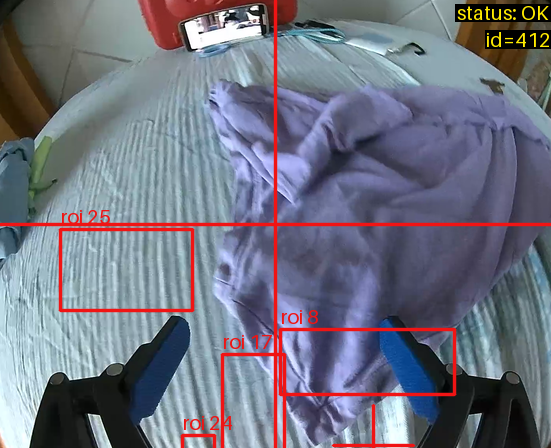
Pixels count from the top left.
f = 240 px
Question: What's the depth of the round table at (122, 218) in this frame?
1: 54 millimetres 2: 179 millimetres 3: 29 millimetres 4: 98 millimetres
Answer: 2

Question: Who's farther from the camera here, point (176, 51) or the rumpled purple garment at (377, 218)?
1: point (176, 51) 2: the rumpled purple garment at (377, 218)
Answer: 1

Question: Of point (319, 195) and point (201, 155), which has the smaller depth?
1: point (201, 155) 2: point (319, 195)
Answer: 2

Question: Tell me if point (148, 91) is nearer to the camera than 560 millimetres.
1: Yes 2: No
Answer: 1

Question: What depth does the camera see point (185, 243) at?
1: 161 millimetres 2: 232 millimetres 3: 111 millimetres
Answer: 1

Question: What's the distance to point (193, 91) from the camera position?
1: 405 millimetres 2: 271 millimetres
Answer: 2

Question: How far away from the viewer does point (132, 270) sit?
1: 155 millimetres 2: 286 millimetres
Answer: 1

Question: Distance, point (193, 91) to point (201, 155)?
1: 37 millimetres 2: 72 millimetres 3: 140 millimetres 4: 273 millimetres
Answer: 3

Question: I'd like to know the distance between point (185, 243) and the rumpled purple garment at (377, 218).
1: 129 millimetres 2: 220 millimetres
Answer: 1

